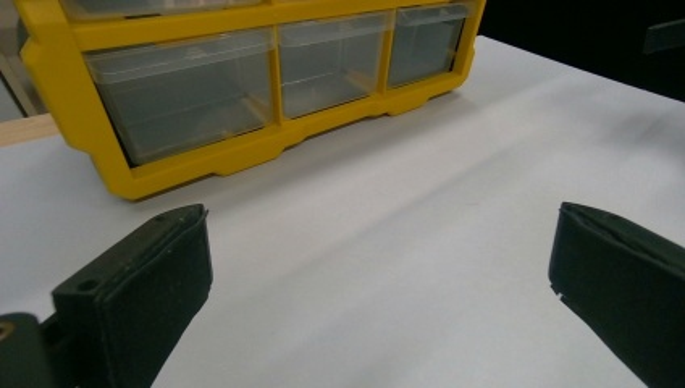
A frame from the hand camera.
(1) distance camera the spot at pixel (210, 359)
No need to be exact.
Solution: 17 centimetres
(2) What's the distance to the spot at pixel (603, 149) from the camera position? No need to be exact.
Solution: 36 centimetres
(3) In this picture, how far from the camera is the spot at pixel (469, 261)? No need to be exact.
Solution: 23 centimetres
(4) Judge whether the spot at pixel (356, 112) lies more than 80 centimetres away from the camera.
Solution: no
